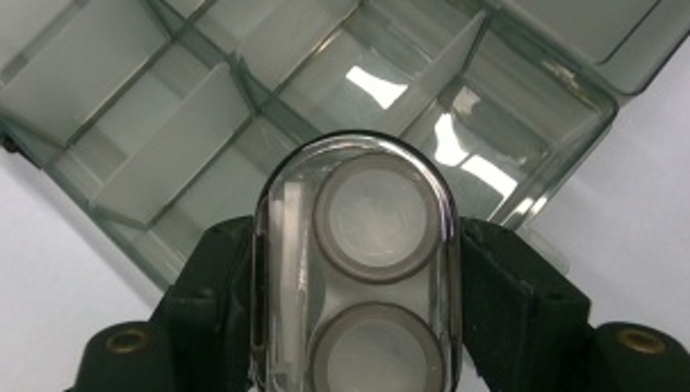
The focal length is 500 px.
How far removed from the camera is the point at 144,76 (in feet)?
0.651

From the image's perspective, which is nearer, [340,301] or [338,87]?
[340,301]

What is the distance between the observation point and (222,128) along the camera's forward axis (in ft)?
0.583

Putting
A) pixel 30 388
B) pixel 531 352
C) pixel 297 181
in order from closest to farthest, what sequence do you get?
pixel 531 352
pixel 297 181
pixel 30 388

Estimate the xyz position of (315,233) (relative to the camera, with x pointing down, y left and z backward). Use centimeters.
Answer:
(0.6, 0.5, -8.3)

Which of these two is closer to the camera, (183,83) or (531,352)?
(531,352)

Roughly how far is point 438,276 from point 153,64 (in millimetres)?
162

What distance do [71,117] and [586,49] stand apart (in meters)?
0.190

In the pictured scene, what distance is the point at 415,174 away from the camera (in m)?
0.084

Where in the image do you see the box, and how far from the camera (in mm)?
[267,90], 183 mm

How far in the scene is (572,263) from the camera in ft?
0.588

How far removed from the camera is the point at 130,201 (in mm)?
160

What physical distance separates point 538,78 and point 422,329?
13.9 cm

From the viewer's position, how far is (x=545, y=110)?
19.0cm

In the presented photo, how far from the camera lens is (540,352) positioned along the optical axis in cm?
7.0

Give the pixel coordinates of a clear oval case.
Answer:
(356, 295)

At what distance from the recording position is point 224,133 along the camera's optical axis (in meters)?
0.181

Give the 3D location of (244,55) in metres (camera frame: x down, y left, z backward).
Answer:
(-0.045, 0.032, -0.160)

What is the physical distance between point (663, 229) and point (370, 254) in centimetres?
14.7
